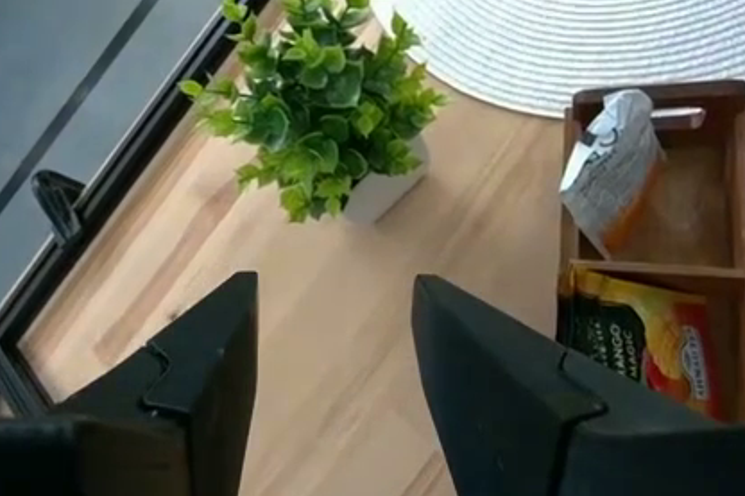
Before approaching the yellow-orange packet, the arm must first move 0.142 meters right and 0.087 meters down.
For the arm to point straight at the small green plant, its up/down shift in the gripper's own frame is 0.008 meters up.
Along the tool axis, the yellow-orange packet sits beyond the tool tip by 0.116 meters.
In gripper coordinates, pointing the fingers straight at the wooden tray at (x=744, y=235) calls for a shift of 0.188 meters right and 0.044 meters down.
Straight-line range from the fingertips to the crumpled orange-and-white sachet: 0.206 meters.
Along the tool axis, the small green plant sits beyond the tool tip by 0.166 meters.
